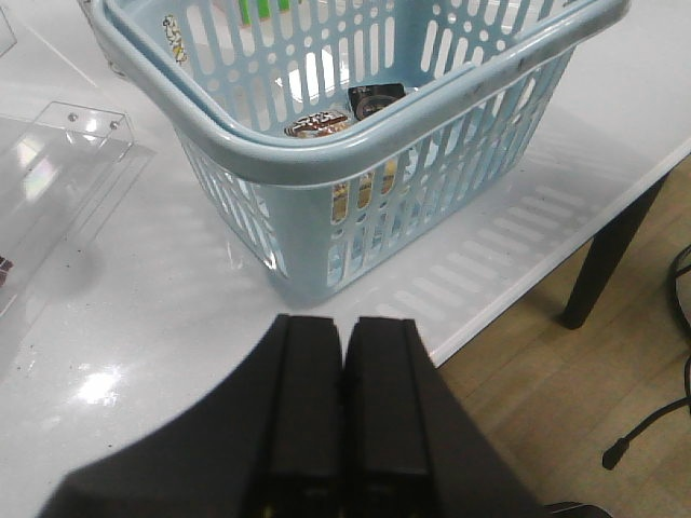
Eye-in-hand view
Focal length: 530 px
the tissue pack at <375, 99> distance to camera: 0.502m.
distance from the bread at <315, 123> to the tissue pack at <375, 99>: 0.093m.
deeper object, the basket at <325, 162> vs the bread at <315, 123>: The bread.
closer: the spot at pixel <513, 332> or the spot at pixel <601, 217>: The spot at pixel <601, 217>.
